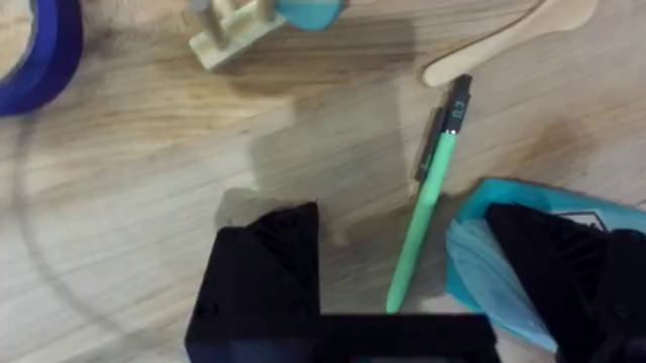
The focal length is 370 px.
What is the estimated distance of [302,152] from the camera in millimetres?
204

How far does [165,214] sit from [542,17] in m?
0.237

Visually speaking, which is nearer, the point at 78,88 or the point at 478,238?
the point at 78,88

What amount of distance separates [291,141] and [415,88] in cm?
7.6

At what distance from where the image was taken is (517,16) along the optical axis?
0.207 m

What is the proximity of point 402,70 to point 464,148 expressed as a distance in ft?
0.197

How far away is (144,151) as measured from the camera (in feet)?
0.629

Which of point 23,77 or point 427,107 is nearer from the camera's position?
point 23,77

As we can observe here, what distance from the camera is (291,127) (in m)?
0.201

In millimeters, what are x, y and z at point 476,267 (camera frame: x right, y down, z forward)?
(88, 46, 206)

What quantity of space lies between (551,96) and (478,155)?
0.056 m

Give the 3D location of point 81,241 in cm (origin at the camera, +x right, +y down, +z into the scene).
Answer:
(-12.7, 3.0, 19.5)

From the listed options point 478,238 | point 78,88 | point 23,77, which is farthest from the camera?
point 478,238

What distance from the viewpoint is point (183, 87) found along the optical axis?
0.620ft

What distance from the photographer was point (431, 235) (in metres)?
0.225

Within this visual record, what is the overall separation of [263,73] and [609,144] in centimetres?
21.8

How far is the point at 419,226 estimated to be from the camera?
8.45 inches

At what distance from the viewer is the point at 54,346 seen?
7.98 inches

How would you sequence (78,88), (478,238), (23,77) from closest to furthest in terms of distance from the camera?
(23,77) → (78,88) → (478,238)

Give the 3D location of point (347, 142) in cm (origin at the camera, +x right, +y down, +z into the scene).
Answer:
(1.6, -2.4, 20.7)

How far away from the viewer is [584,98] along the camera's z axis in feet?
0.733
